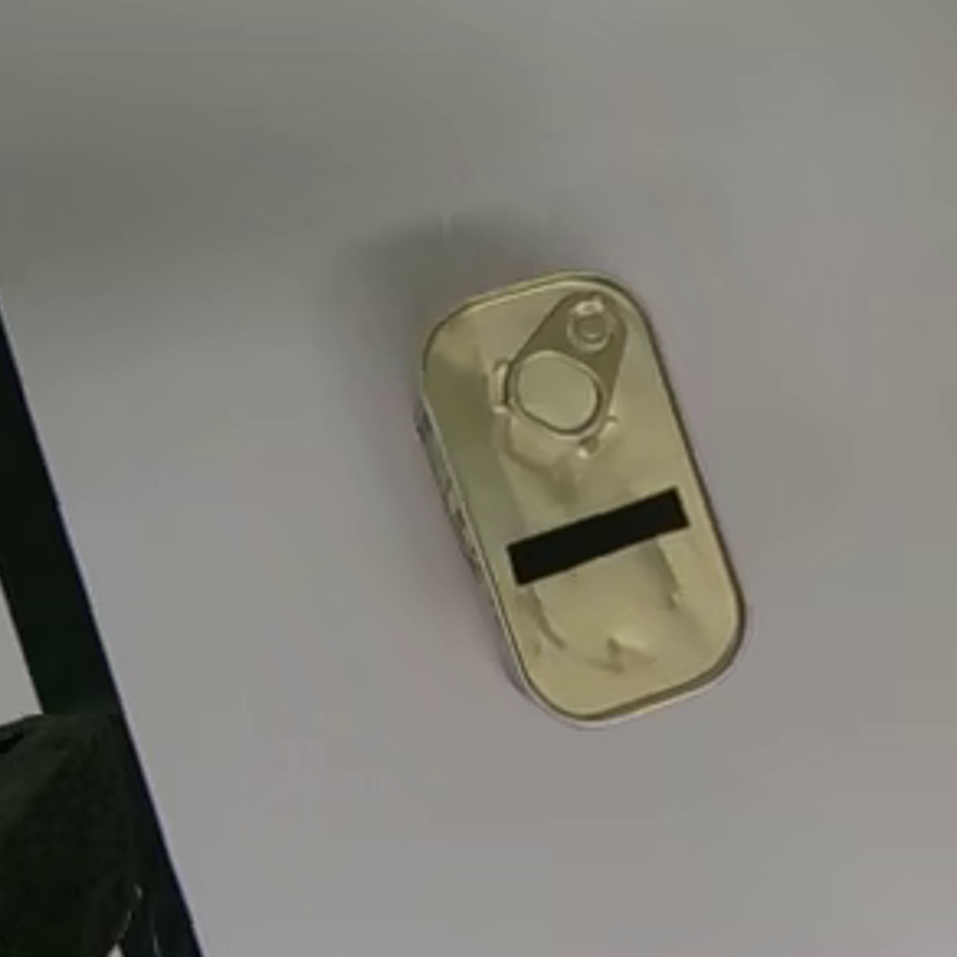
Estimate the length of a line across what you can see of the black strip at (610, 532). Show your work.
Actual span ≈ 4.1 cm
Edge pixels: (515, 566), (682, 507)
Span in the image = √((682 − 515)² + (566 − 507)²) = 177 px
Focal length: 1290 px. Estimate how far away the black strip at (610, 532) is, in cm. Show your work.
Distance from the camera = focal length × actual span ÷ span in the image = 1290 × 4.1 ÷ 177 = 29.9 cm
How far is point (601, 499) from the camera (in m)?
0.297
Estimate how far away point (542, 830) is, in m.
0.340
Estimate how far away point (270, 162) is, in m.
0.324
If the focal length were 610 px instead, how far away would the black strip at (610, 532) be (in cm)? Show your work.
Distance from the camera = focal length × actual span ÷ span in the image = 610 × 4.1 ÷ 177 = 14.1 cm
